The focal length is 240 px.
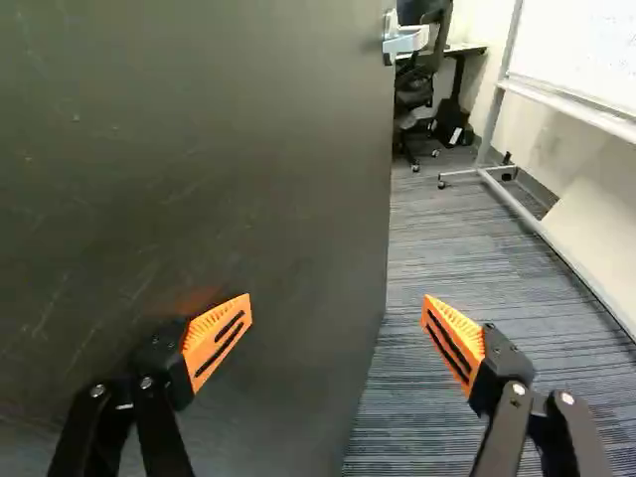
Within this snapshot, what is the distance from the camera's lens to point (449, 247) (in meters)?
1.387

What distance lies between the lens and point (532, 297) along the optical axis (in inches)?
42.57

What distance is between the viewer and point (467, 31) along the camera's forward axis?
7.304 ft

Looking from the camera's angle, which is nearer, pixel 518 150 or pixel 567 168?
pixel 567 168

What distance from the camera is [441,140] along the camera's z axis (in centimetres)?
247.4

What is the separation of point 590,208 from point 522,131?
0.916 m

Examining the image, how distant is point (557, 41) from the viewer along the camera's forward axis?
98.4 centimetres

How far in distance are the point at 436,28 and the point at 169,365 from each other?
2.219 metres

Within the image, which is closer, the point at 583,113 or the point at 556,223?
the point at 583,113

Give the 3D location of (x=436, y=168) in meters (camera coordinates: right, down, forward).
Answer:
(0.982, -0.719, 2.100)

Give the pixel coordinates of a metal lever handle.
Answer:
(405, 39)

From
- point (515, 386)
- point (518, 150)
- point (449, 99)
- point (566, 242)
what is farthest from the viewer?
point (449, 99)

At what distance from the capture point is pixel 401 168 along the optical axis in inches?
86.33

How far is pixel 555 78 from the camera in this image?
102.9 centimetres

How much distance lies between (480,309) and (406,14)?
8.535 feet

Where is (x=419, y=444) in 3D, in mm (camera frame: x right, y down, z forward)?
(310, 652, 771)

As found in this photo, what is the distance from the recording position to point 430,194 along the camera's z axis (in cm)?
181.7

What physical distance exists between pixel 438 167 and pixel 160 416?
241.8cm
